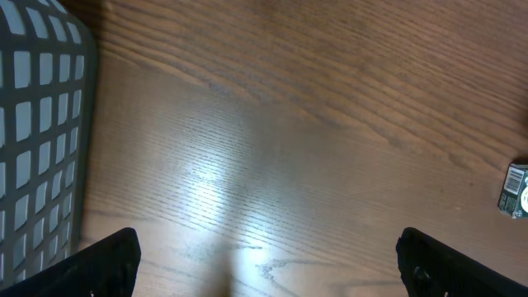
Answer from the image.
Distance from the fingertips to the dark green box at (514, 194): 0.394 metres.
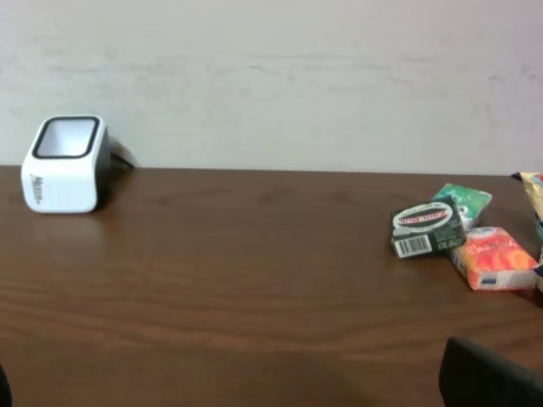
Distance from the fingertips to the orange packet: 0.368 metres.
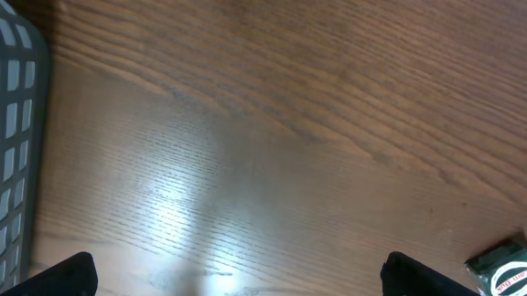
Distance from the fingertips to the dark green Zam-Buk ointment box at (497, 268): 0.401 metres.
